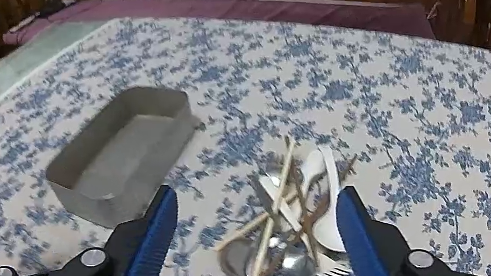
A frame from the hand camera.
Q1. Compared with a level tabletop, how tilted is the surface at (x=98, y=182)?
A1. about 1 deg

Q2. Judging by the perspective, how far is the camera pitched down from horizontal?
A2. about 40 deg

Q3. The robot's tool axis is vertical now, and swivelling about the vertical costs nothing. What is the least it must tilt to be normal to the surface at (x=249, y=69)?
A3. about 0 deg

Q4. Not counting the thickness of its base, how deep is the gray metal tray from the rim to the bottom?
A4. about 50mm

